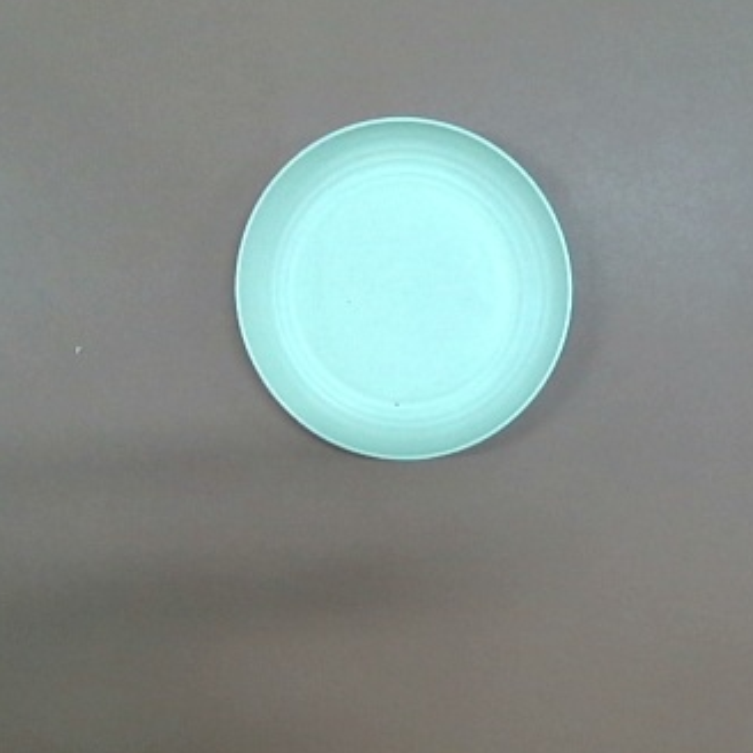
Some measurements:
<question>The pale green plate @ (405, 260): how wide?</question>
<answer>8.8 in</answer>
